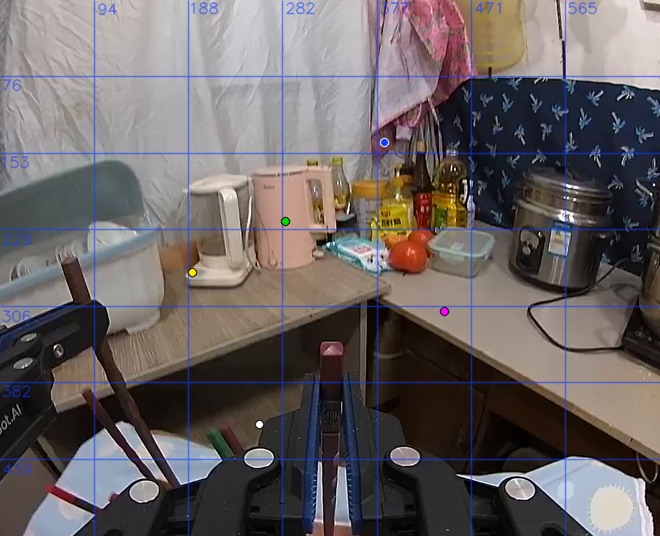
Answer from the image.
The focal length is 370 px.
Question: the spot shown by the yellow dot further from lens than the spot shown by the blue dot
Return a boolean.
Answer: False

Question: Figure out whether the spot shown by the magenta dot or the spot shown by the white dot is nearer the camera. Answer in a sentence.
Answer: In the comparison between the spot shown by the white dot and the spot shown by the magenta dot, the closer to the camera is the spot shown by the magenta dot.

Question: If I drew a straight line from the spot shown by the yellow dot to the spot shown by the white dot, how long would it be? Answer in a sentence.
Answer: The segment joining the spot shown by the yellow dot and the spot shown by the white dot has a length of 406 millimetres.

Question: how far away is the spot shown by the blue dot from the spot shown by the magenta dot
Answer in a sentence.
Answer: The 3D distance between the spot shown by the magenta dot and the spot shown by the blue dot comes to 683 millimetres.

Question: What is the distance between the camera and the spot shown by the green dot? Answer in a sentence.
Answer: The image puts the spot shown by the green dot at a depth of 834 millimetres.

